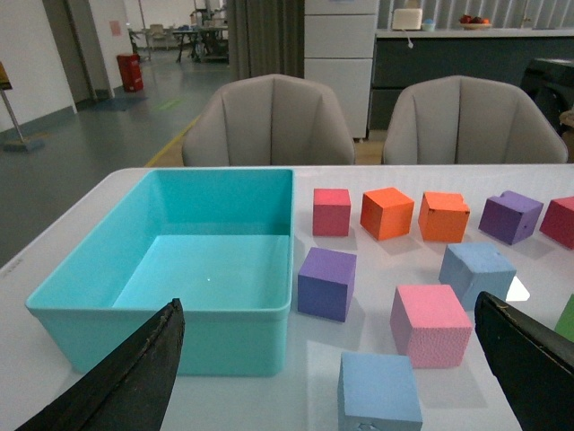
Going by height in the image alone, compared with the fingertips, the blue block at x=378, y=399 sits lower.
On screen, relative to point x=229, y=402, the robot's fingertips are higher.
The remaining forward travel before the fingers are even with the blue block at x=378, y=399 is 9.3 centimetres.
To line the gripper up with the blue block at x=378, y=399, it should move 6.2 centimetres right and 18.9 centimetres down.
